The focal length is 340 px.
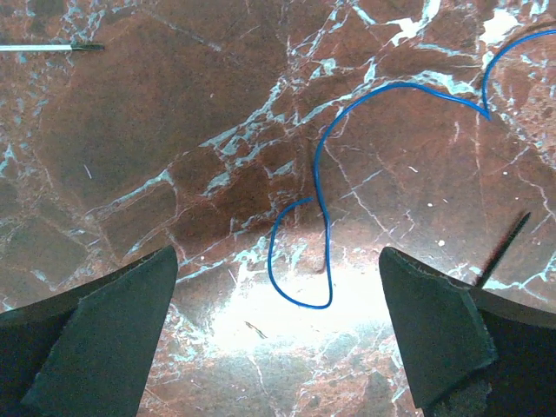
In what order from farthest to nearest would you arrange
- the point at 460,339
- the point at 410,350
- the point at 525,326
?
the point at 410,350, the point at 460,339, the point at 525,326

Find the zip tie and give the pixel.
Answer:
[506,248]

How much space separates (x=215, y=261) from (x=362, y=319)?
9.5cm

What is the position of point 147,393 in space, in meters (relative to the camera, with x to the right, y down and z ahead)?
(-0.078, 0.109, 0.199)

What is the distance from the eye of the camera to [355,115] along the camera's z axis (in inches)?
7.20

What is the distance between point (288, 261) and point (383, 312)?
2.64 inches

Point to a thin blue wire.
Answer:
(316, 174)

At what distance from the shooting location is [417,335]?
0.11 meters

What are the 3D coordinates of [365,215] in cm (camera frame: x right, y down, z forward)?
(4.9, 0.4, 19.3)

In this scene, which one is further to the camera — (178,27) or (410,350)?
(178,27)

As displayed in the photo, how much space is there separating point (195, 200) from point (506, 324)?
14.8cm

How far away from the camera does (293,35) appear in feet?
0.57

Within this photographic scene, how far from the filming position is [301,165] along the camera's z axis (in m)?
0.18

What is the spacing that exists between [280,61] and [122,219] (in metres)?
0.12

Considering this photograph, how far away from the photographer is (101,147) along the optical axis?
17.3cm

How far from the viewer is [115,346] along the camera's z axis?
98 mm

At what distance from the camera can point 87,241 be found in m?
0.18

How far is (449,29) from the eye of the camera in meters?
0.18

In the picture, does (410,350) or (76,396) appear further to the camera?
(410,350)
